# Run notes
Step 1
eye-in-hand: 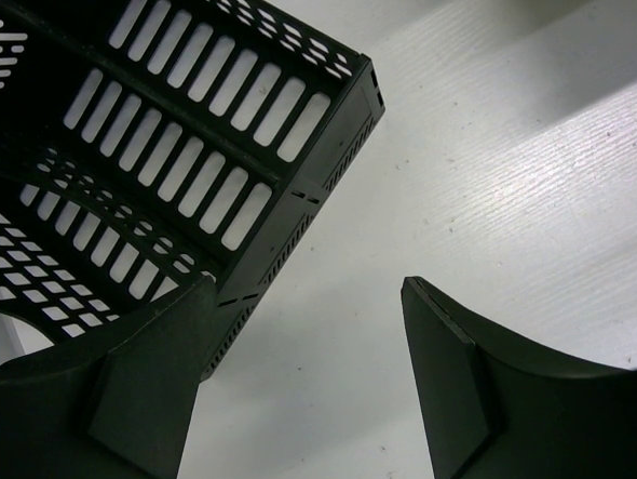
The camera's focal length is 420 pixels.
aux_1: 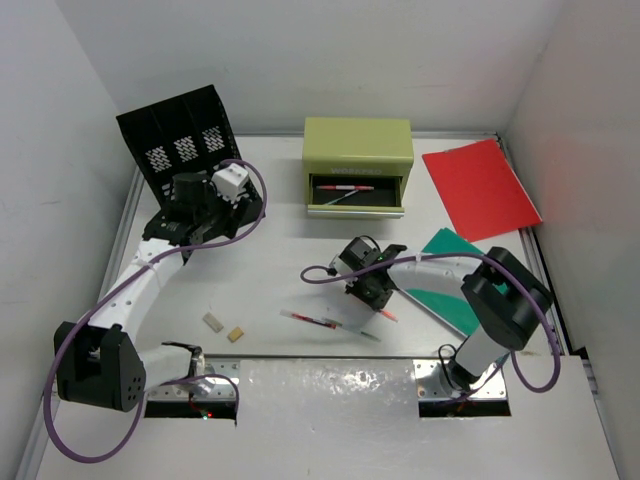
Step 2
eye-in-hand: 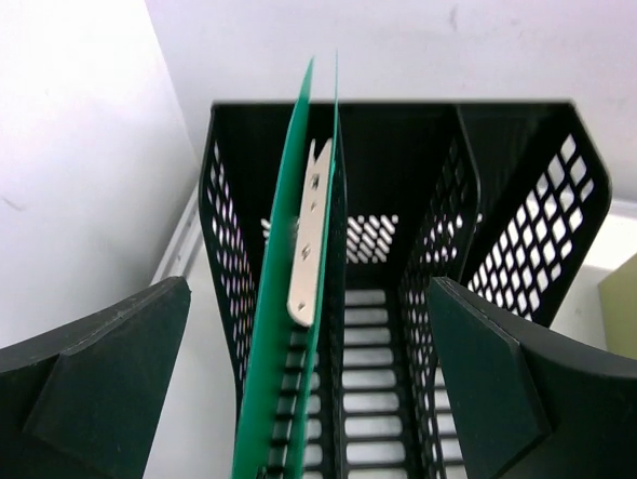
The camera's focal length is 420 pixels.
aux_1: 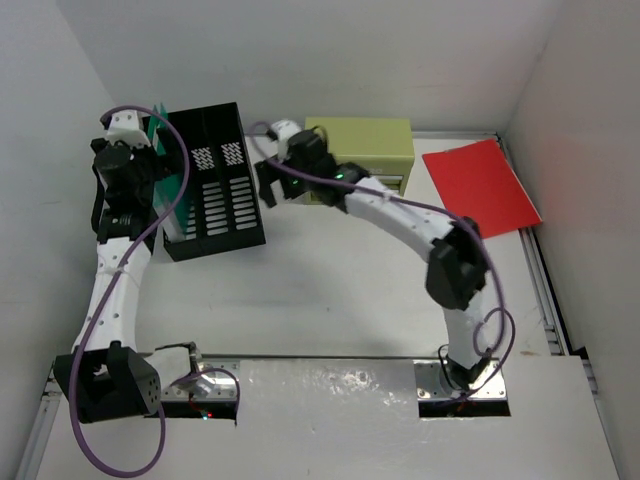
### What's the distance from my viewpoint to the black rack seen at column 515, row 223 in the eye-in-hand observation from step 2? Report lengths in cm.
The depth is 35.8 cm.

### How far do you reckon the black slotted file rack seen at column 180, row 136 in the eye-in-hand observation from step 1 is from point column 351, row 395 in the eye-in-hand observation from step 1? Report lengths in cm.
About 24.2 cm apart.

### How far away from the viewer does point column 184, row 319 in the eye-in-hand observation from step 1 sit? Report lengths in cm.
11.9 cm.

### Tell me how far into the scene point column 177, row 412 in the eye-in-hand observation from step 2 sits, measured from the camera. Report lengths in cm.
Roughly 43.2 cm from the viewpoint.

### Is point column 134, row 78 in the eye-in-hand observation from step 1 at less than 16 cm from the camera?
Nope

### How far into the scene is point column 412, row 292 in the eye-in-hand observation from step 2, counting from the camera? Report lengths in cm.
Around 42.3 cm.

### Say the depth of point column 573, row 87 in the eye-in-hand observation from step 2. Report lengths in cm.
Roughly 50.0 cm from the viewpoint.

